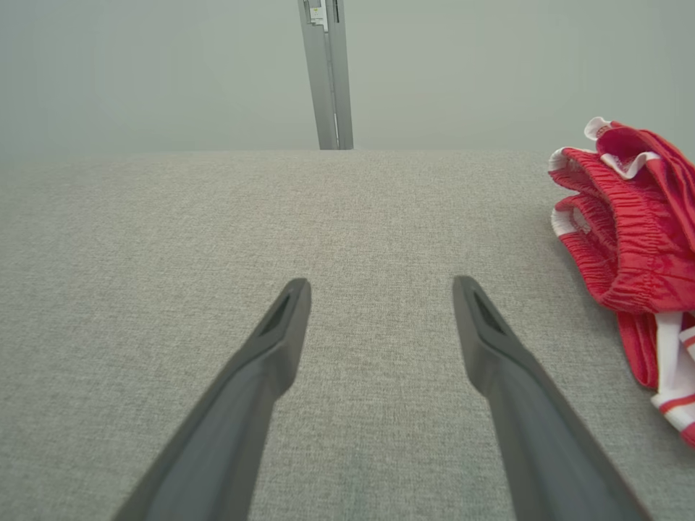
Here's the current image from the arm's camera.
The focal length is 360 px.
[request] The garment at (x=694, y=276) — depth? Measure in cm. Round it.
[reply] Looks like 15 centimetres.
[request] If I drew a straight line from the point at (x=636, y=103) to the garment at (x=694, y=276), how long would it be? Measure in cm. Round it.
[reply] My estimate is 64 centimetres.
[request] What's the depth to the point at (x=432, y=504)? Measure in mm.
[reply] It's 140 millimetres away.
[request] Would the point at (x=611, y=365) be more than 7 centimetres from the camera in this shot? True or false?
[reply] true
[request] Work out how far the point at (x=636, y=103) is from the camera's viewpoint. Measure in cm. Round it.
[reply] Roughly 59 centimetres from the viewpoint.
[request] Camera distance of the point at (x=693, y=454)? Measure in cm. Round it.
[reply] Its depth is about 14 centimetres.
